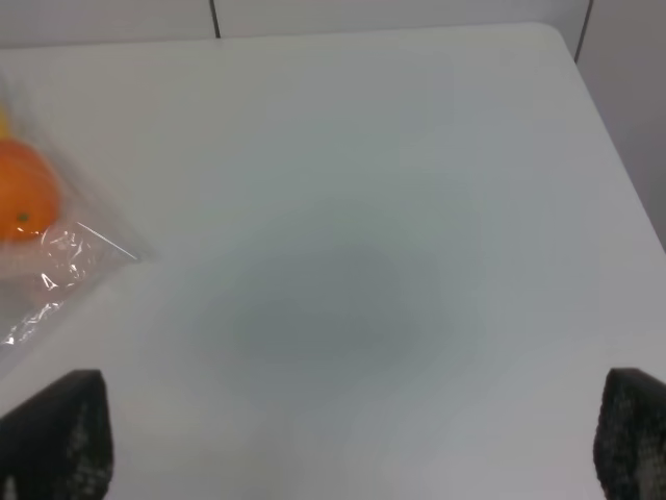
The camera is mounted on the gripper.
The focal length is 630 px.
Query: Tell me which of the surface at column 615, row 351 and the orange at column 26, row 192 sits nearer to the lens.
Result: The surface at column 615, row 351 is closer.
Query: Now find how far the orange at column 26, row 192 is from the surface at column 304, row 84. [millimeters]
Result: Somewhere around 280 millimeters.
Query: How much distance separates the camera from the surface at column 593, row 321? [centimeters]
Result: 44.4 centimeters or so.
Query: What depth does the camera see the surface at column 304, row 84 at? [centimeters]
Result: Maybe 64.0 centimeters.
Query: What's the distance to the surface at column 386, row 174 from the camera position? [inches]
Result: 21.6 inches, roughly.
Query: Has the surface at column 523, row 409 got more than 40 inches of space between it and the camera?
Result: no
